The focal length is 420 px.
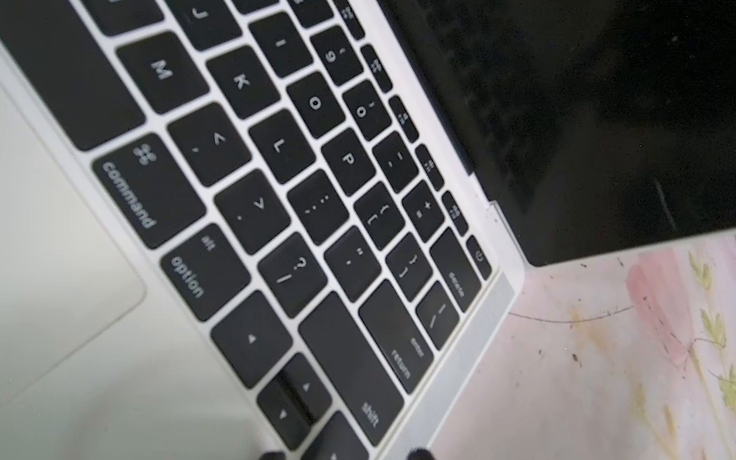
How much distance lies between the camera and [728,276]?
0.43m

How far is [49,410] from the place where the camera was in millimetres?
79

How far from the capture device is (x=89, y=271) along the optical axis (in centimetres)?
8.6

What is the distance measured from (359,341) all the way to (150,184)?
69 millimetres

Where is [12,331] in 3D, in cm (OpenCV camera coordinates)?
(-6.9, 1.8, 7.8)

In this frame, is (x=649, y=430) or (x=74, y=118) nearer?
(x=74, y=118)

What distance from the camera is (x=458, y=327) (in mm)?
154

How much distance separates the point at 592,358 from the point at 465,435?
0.354ft

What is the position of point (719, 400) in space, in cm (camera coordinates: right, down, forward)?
(27.0, 12.4, 34.0)

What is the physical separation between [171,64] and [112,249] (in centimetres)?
4.5

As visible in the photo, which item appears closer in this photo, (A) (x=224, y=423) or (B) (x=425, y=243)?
(A) (x=224, y=423)

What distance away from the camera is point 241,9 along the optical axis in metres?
0.12

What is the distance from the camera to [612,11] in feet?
0.42

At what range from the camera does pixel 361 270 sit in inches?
5.11

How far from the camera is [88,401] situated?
0.275ft

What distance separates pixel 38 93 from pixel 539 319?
7.81 inches

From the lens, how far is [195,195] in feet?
0.33

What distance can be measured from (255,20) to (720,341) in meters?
0.44

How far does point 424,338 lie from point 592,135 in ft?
0.28

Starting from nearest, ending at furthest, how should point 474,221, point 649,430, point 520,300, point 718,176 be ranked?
1. point 718,176
2. point 474,221
3. point 520,300
4. point 649,430

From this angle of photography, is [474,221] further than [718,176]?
Yes

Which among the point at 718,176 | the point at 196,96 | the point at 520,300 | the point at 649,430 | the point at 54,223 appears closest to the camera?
the point at 54,223

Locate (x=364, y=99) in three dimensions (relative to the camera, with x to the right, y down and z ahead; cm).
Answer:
(-0.2, -4.1, 14.4)
